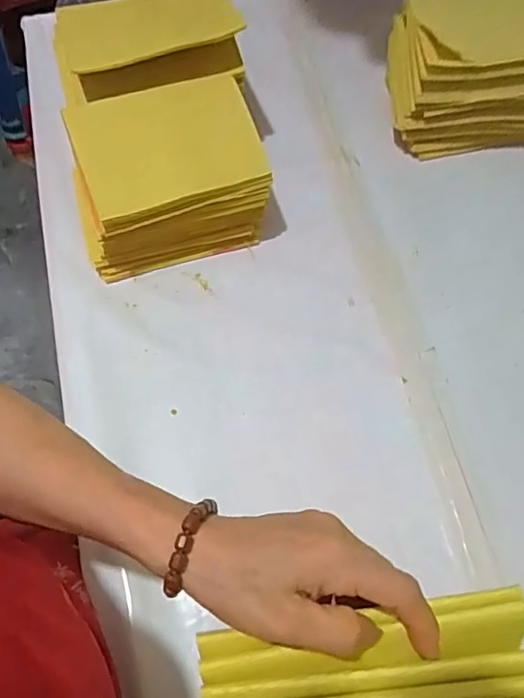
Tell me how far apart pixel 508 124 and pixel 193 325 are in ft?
1.28

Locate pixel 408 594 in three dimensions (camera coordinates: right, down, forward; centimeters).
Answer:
(6.6, 11.2, 25.2)

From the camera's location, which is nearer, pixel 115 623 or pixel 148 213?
pixel 115 623

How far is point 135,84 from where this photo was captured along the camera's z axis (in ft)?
1.78

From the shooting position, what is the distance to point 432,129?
2.113ft

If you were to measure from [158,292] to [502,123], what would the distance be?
1.294ft

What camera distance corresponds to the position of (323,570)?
246mm

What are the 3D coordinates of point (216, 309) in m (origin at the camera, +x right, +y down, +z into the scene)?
(-0.045, -0.035, 0.553)

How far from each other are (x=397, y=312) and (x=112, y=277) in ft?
0.91

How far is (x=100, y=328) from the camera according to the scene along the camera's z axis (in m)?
0.53

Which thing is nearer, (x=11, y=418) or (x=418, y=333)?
(x=11, y=418)

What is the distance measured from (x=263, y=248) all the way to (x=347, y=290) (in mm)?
95

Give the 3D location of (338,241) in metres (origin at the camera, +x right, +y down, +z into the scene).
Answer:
(0.072, -0.102, 0.596)

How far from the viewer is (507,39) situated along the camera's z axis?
2.258 feet

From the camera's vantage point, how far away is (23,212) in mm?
1709

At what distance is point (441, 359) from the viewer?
0.55 m

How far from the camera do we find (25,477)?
0.28 meters

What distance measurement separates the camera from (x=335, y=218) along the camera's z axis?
0.61 m

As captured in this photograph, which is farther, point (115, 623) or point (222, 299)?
point (222, 299)

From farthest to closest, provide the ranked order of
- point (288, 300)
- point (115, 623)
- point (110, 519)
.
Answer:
point (288, 300), point (115, 623), point (110, 519)

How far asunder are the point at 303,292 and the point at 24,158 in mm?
1700

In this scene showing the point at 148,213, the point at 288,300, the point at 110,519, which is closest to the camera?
the point at 110,519

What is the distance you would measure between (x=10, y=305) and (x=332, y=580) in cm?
164.3
